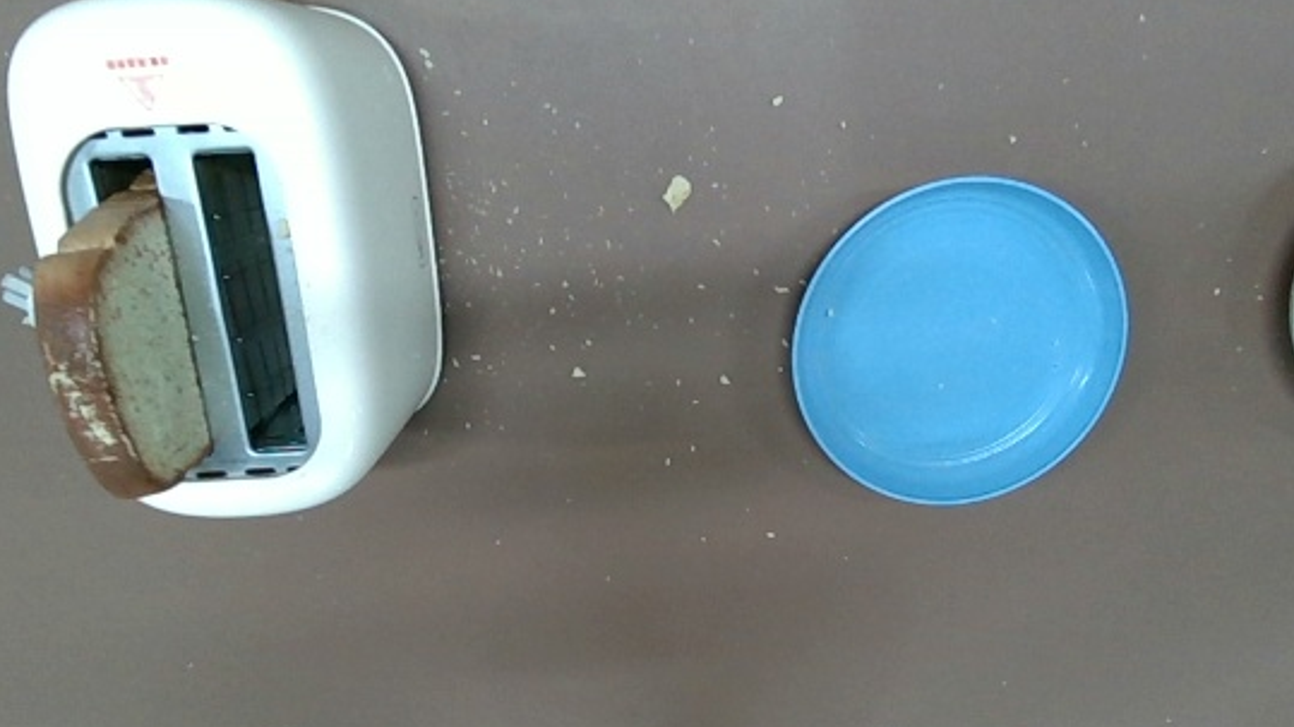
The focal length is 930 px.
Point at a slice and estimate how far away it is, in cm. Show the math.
Position in the image: (111, 327)
Edges: (89, 217), (147, 492)
Span in the image = sqrt((147 - 89)^2 + (492 - 217)^2) = 281 px
Physical span ≈ 10.5 cm
Distance from the camera = focal length * physical span / span in the image = 930 * 10.5 / 281 = 34.8 cm
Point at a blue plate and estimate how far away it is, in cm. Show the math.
Position in the image: (961, 334)
Edges: (793, 340), (1124, 340)
Span in the image = 1124 - 793 = 331 px
Physical span ≈ 19.7 cm
Distance from the camera = focal length * physical span / span in the image = 930 * 19.7 / 331 = 55.4 cm
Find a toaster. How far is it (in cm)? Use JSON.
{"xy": [262, 104], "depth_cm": 36.3}
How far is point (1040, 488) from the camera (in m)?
0.600
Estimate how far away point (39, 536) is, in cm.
59.2
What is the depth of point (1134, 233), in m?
0.550
